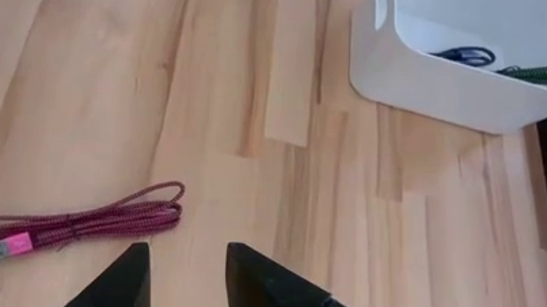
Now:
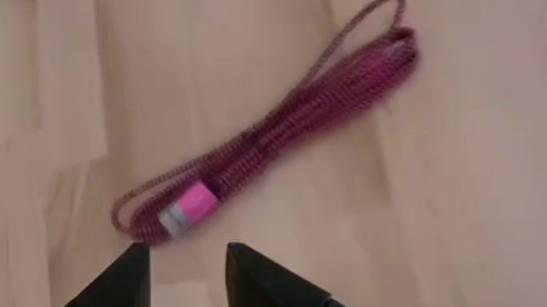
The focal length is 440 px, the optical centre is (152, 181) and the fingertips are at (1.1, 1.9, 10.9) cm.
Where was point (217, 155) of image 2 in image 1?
[46, 221]
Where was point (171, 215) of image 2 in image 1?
out of view
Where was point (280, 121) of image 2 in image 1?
[93, 219]
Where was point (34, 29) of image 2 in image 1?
out of view
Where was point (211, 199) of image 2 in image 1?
[28, 245]
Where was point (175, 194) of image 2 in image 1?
[7, 232]
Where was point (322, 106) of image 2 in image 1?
[120, 222]
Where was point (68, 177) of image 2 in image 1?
out of view
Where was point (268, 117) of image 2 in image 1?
[87, 213]
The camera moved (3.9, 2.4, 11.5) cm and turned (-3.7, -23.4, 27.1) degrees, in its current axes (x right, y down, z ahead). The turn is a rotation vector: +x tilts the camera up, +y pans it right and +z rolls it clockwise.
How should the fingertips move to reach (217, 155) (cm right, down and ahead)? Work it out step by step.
In image 1: (46, 221)
Lens distortion: small
Corrected for the turn = (46, 221) rotated by (3.7, 23.4, -27.1) degrees = (245, 194)
Disparity in y = 194 − 155 = 39 px
Pixels from centre = 194 − 181 = 13 px
Depth = (focal length × move down − pixels from centre × move ahead) ÷ disparity = (440 × 2.4 − 13 × 11.5) ÷ 39 = (1056 − 149.5) ÷ 39 = 906.5 ÷ 39 = 23.2 cm
Right of the camera = (x − centre x) × depth ÷ focal length = (217 − 152) × 23.2 ÷ 440 = 3.4 cm
Down from the camera = (y − centre y) × depth ÷ focal length = (155 − 181) × 23.2 ÷ 440 = -1.4 cm
Offset = (right, down, depth) − fingertips = (3.4, -1.4, 23.2) − (1.1, 1.9, 10.9) = (2.3, -3.3, 12.3) cm
Is that point where the fingertips would close? no
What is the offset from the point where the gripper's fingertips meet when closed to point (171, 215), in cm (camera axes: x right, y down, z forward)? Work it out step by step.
In image 1: out of view, so can't triangulate
Depth by eye ≈ 21.9 cm
Right of the camera = (x − centre x) × depth ÷ focal length = (171 − 152) × 21.9 ÷ 440 = 0.9 cm
Down from the camera = (y − centre y) × depth ÷ focal length = (215 − 181) × 21.9 ÷ 440 = 1.7 cm
Offset = (right, down, depth) − fingertips = (0.9, 1.7, 21.9) − (1.1, 1.9, 10.9) = (-0.2, -0.2, 11.0) cm
Is that point where the fingertips would close? no
